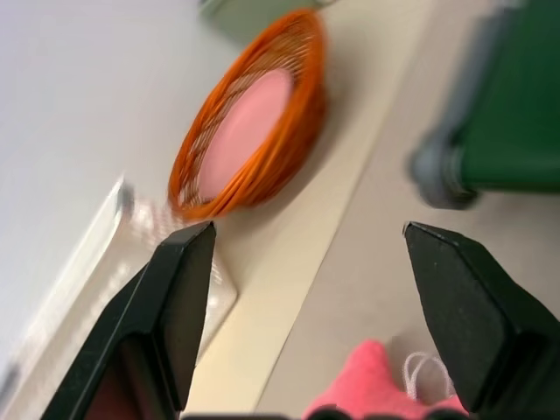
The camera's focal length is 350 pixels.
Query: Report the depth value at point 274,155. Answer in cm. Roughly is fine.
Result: About 29 cm from the camera.
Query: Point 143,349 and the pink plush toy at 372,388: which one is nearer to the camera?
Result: Point 143,349, it seems.
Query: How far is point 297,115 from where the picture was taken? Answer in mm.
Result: I'd estimate 286 mm.
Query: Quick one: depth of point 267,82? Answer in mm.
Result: Roughly 432 mm from the viewpoint.
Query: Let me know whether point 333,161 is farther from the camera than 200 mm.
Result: Yes.
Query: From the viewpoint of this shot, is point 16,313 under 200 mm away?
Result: No.
